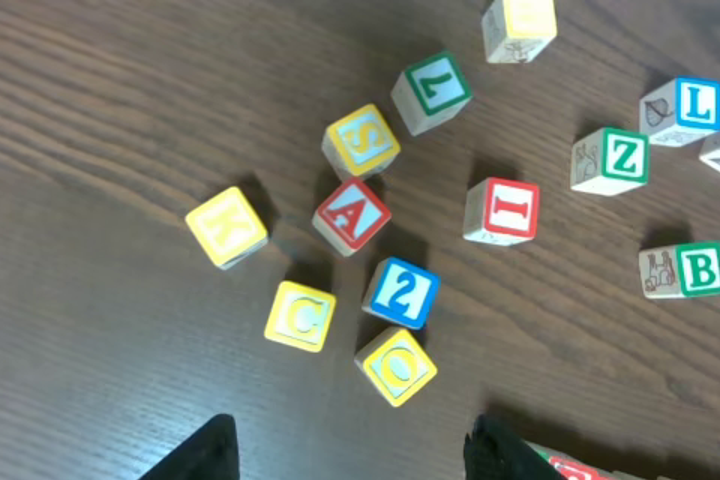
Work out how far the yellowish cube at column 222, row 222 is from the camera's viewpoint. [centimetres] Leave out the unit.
24.2
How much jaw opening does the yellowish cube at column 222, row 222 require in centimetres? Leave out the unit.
3.1
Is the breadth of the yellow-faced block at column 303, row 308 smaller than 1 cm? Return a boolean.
false
